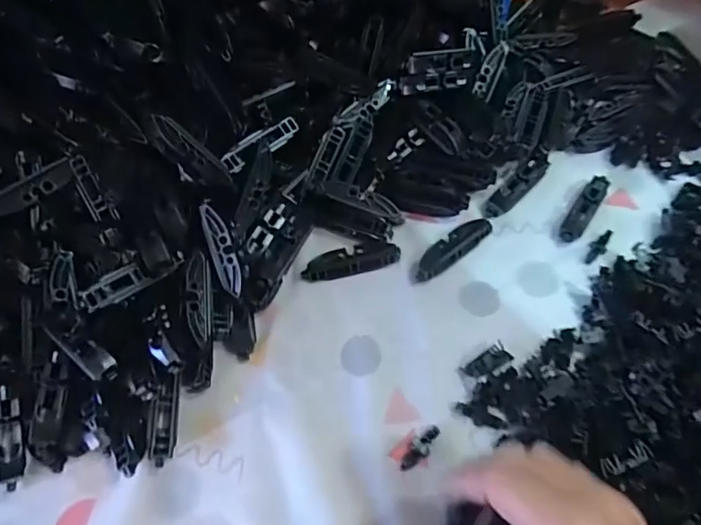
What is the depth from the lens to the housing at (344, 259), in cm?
42.0
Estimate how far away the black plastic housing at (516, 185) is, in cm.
45.1
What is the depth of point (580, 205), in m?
0.427
